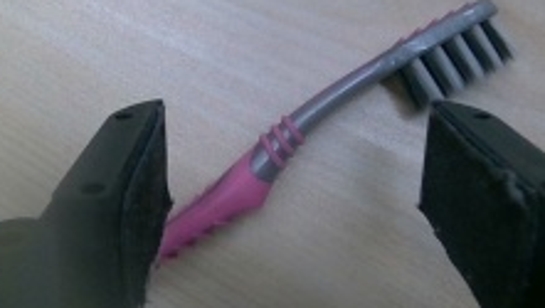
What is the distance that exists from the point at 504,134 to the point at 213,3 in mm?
81

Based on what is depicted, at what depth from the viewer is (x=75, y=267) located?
0.069 m

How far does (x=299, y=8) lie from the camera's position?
0.137 metres

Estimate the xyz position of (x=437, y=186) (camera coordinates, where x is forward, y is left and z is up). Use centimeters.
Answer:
(9.6, -2.9, -0.5)

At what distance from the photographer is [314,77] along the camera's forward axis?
0.135 metres

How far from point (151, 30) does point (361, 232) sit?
0.073m

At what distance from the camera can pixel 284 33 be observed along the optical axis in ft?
0.447

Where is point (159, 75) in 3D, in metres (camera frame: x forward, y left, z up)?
(0.134, 0.029, 0.020)

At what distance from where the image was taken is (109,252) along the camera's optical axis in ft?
0.226

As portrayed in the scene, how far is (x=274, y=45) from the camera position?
0.136m

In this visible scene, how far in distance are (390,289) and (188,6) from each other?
0.086 m

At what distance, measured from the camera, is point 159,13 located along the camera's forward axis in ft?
0.446

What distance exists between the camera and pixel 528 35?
5.43 inches

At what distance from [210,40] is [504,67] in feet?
0.246

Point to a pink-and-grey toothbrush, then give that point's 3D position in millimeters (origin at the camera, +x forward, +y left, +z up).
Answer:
(326, 104), at (126, -13, 12)
